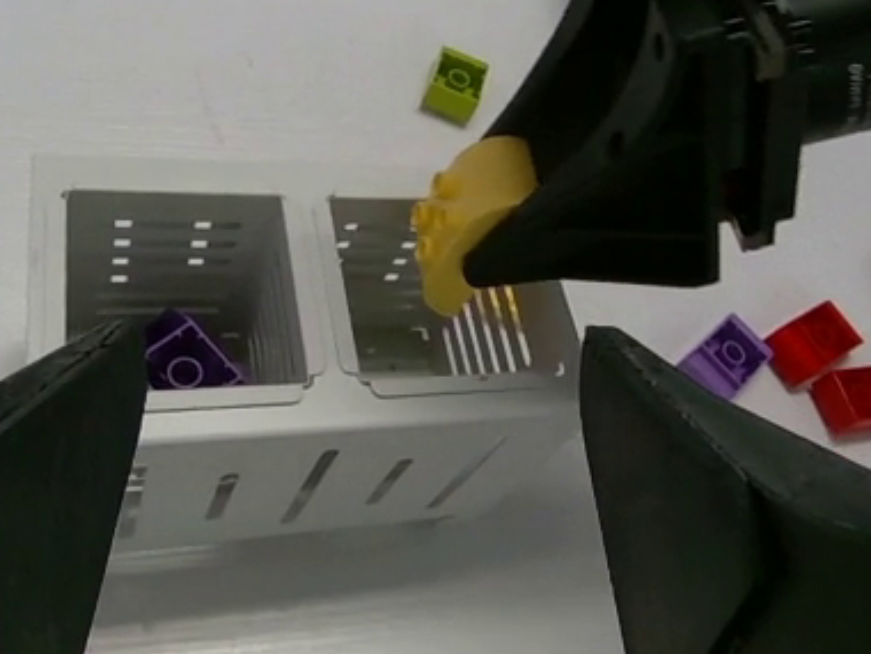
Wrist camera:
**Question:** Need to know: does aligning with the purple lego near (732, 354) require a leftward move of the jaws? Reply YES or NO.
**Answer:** NO.

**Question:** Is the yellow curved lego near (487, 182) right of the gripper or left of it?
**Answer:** Right, no doubt.

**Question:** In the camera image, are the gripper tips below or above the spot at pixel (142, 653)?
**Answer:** The gripper tips appear above the spot at pixel (142, 653) in the camera image.

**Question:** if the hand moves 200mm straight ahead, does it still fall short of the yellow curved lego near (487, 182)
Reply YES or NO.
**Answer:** NO.

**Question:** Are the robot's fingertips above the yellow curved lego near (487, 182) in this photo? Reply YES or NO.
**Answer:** NO.

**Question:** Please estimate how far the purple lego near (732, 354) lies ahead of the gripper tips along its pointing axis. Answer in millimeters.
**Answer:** Roughly 186mm.

